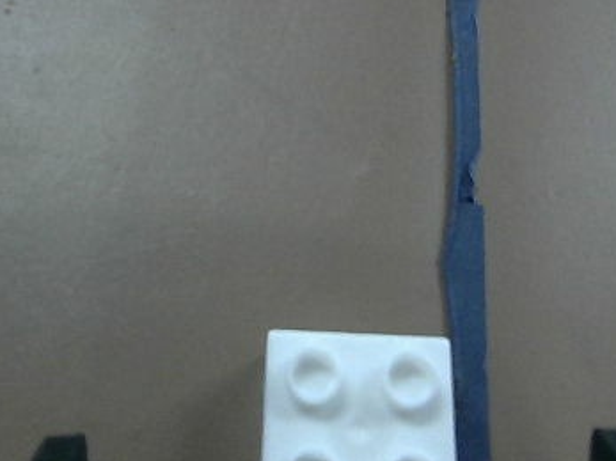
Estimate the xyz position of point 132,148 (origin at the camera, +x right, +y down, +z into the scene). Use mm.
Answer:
(-38, -18, 175)

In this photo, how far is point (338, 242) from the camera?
0.566ft

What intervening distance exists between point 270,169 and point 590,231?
0.070 m

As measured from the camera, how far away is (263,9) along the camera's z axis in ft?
0.620

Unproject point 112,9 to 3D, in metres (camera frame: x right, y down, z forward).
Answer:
(-0.045, -0.051, 0.185)

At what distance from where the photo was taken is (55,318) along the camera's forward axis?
162mm

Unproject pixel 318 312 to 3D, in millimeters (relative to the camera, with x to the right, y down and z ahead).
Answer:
(2, 16, 167)

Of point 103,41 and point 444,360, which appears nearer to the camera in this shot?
point 444,360

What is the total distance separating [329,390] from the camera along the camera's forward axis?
0.136m

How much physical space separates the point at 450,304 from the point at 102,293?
0.070 metres

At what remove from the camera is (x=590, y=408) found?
0.166m

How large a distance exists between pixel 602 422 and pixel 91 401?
3.88 inches

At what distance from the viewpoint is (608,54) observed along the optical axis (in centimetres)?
19.4

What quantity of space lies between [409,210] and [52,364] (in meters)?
0.079

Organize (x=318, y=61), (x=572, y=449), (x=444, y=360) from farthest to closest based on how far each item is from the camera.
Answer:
(x=318, y=61) → (x=572, y=449) → (x=444, y=360)

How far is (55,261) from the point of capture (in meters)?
0.166

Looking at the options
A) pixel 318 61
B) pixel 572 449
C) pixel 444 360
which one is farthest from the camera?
pixel 318 61

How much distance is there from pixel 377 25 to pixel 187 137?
5.3 centimetres

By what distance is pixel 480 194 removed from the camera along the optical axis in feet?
0.587

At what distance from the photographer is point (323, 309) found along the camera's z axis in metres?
0.168

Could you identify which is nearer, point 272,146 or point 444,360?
point 444,360

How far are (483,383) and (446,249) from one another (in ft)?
0.092

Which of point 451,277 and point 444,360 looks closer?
point 444,360
